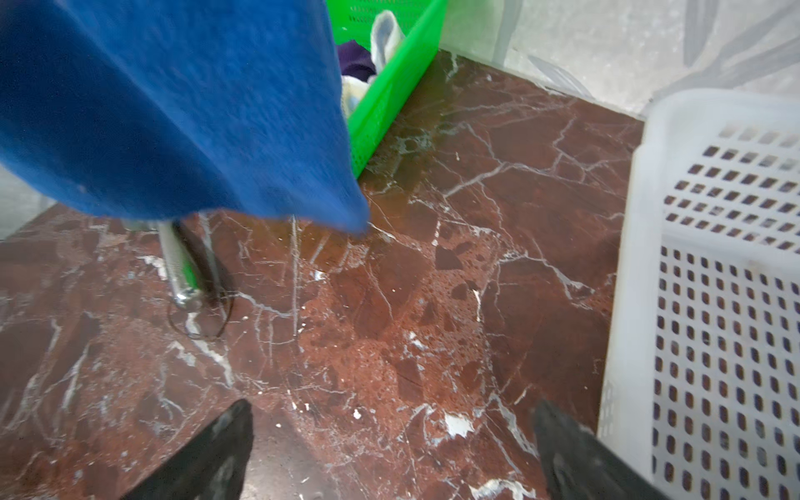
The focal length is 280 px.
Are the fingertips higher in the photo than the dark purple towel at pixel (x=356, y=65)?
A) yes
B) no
B)
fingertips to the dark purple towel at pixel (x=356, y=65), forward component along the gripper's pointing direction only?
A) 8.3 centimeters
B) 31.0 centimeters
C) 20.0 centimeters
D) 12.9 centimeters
B)
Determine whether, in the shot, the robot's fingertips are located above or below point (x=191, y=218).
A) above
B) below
B)
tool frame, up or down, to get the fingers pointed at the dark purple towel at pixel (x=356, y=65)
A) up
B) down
A)
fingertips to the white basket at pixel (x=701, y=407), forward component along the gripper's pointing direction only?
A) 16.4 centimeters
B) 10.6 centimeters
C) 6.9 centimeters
C)
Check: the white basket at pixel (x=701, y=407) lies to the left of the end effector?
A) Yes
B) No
B)
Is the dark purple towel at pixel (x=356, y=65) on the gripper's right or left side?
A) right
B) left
B)
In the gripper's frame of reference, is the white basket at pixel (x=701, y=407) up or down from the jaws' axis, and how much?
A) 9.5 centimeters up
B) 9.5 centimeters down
B)
